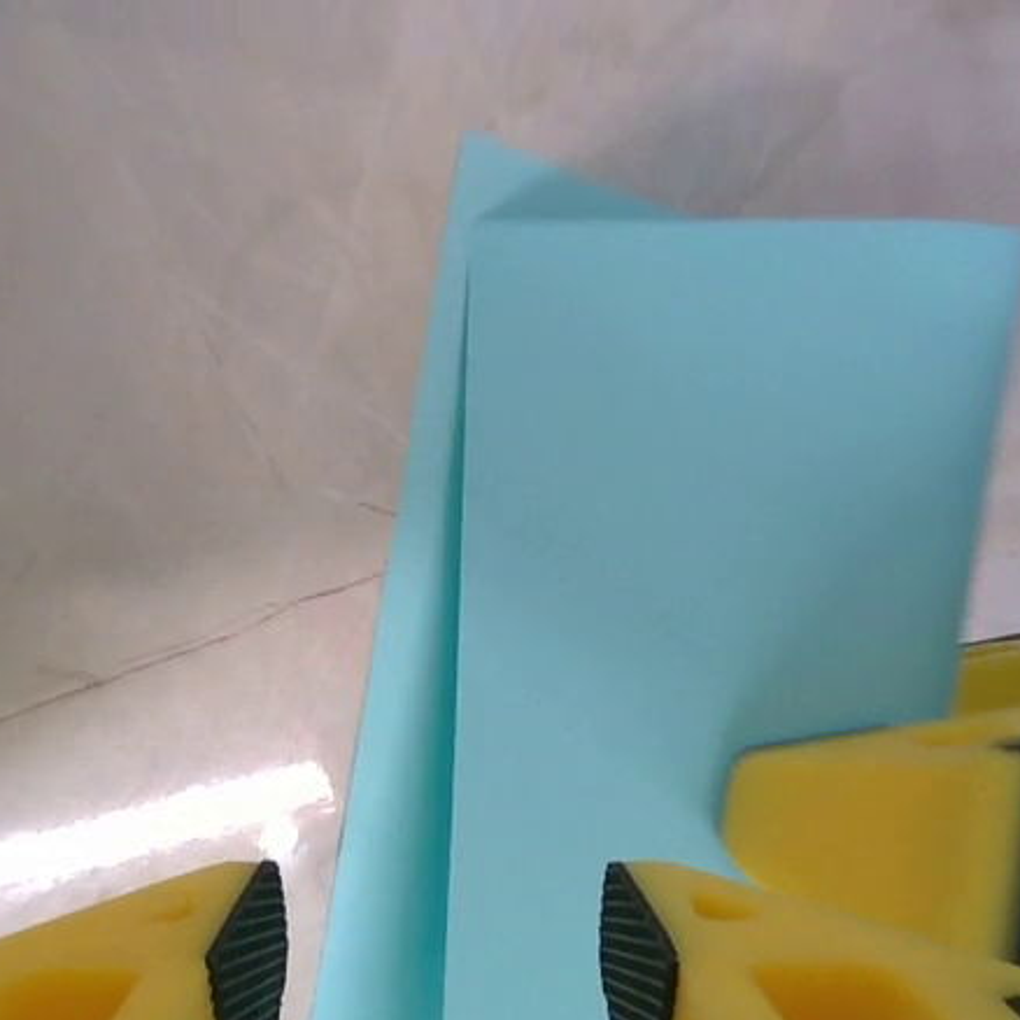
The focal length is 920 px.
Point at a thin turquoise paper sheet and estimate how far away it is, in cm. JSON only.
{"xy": [595, 452], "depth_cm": 12.4}
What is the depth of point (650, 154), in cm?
14.6
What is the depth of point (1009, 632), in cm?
27.0
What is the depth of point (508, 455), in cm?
12.1
